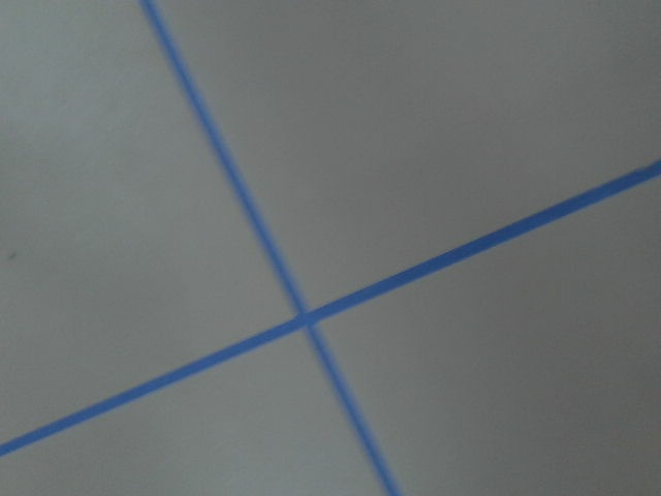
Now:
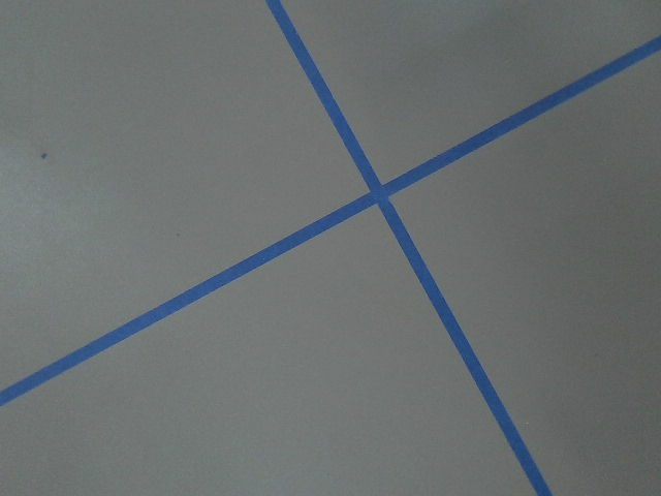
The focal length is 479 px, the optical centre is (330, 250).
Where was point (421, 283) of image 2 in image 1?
[340, 408]
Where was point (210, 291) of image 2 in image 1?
[149, 392]
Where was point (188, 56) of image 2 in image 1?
[133, 168]
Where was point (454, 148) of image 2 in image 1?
[382, 280]
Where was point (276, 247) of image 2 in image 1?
[207, 359]
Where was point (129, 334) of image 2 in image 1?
[82, 419]
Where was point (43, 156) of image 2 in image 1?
[11, 254]
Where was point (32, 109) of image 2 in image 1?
[0, 210]
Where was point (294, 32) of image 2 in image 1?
[232, 149]
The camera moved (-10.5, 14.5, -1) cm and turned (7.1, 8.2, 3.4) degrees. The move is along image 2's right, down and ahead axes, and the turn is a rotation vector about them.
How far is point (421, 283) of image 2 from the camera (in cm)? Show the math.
Same point in image 1: (340, 408)
Lens distortion: small
Without the rotation = (340, 408) rotated by (-7.1, -8.2, -3.4) degrees = (282, 479)
Shift in y = 479 - 283 = 196 px
Pixels from centre = 479 - 250 = 229 px
Depth = (focal length * move down - pixels from centre * move ahead) / shift = (479 * 14.5 - 229 * (-1)) / 196 = (6945.5 - (-229)) / 196 = 7174.5 / 196 = 36.6 cm
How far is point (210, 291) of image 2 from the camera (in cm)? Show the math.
Same point in image 1: (149, 392)
Lens distortion: small
Without the rotation = (149, 392) rotated by (-7.1, -8.2, -3.4) degrees = (66, 486)
Shift in y = 486 - 291 = 195 px
Pixels from centre = 486 - 250 = 236 px
Depth = (focal length * move down - pixels from centre * move ahead) / shift = (479 * 14.5 - 236 * (-1)) / 195 = (6945.5 - (-236)) / 195 = 7181.5 / 195 = 36.8 cm
